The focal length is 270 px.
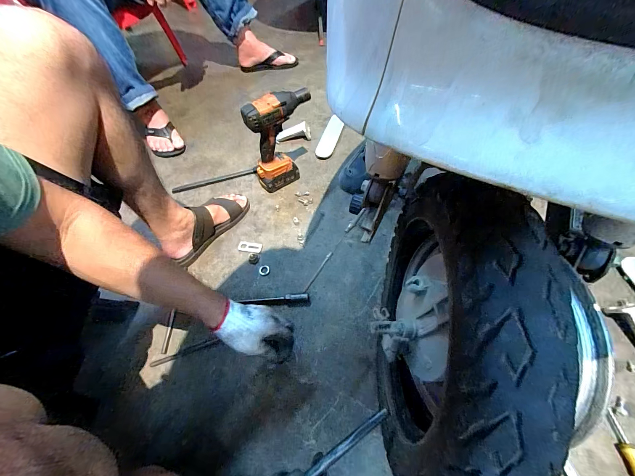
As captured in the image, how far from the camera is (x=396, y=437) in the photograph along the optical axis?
13.27 inches

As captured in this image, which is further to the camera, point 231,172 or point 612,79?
point 231,172

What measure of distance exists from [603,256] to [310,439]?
47.7 cm

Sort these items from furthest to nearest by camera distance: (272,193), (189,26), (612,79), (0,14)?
(189,26)
(272,193)
(0,14)
(612,79)

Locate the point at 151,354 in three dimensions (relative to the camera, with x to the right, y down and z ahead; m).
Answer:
(-0.342, 0.240, 0.563)

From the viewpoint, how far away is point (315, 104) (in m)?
1.057

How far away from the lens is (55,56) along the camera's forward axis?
314 mm

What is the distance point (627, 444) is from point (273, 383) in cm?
57.3

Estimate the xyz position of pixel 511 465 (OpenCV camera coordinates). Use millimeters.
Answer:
(124, 146, 176)

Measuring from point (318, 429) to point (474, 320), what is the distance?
0.403 m

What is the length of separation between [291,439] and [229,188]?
0.656 m

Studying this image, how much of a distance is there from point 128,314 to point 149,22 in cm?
177.5

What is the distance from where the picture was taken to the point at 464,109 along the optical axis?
82 mm

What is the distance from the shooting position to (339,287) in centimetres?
61.4

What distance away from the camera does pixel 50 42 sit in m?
0.308

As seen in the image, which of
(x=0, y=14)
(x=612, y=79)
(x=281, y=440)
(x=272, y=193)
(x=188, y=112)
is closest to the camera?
(x=612, y=79)

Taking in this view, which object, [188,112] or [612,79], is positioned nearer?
[612,79]

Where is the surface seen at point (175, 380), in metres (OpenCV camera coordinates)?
(-0.280, 0.281, 0.538)

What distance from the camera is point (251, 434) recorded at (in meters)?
0.475

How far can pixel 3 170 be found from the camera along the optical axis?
0.245 meters

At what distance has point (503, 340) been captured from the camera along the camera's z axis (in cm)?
18.1

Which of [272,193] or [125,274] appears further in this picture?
[272,193]
